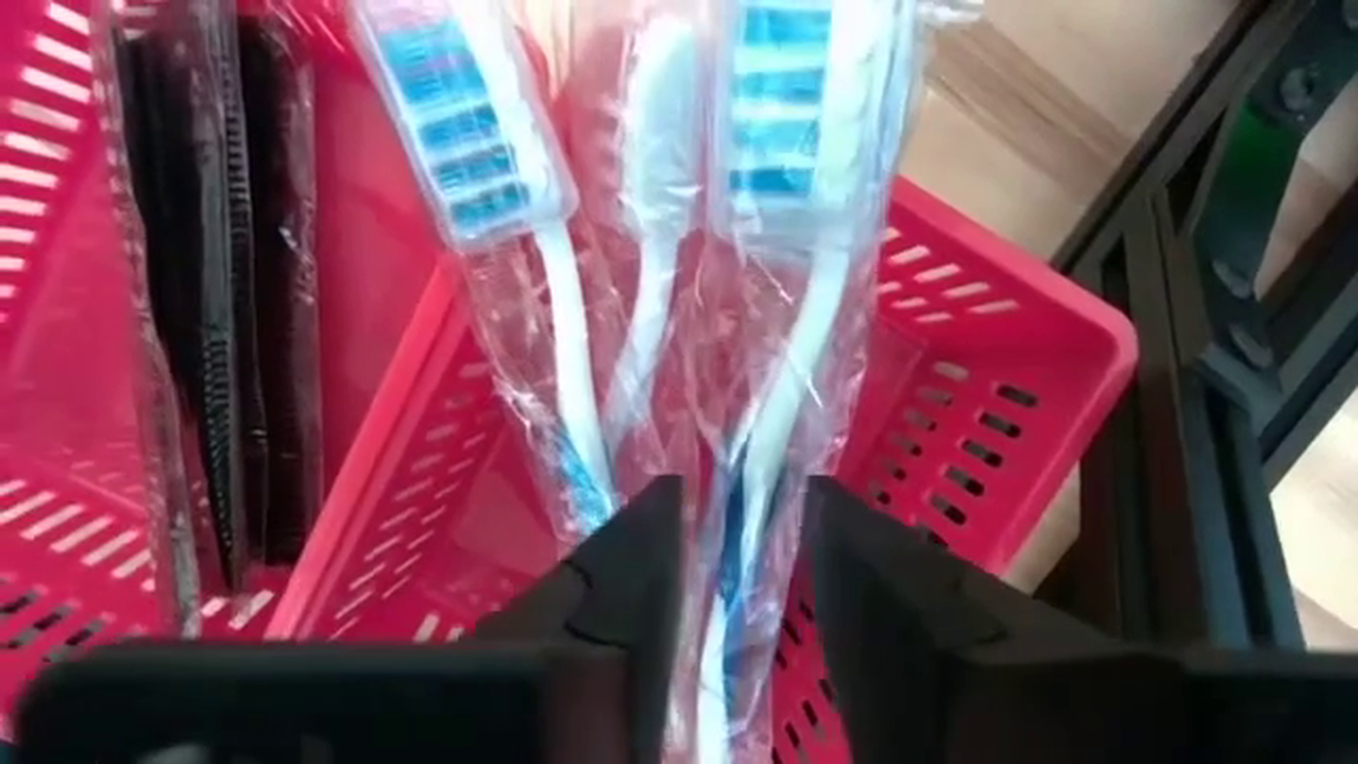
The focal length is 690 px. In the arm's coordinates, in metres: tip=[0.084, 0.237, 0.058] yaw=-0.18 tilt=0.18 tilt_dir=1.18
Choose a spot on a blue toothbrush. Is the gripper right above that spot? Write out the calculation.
Blue toothbrush: at (440, 45)
Spot straight below the gripper: (745, 501)
Gap right in the picture ≈ -0.042 m
Gap up in the picture ≈ 0.064 m
Picture right, in the arm's axes = (cos(yaw), sin(yaw)) = (cos(-0.18), sin(-0.18)) = (0.984, -0.179)
Picture up, in the arm's axes = (-sin(yaw), cos(yaw)) = (0.179, 0.984)
Move = gap right × picture right + gap up × picture up = -0.042 × (0.984, -0.179) + 0.064 × (0.179, 0.984) = (-0.030, 0.070) m
New position = tip + move = (0.084, 0.237) + (-0.030, 0.070) = (0.054, 0.307) m
Length of the move = √((-0.030)² + 0.070²) = 0.076 m
Lined up (within 0.02 m)? 0.076 ≥ 0.02, so no
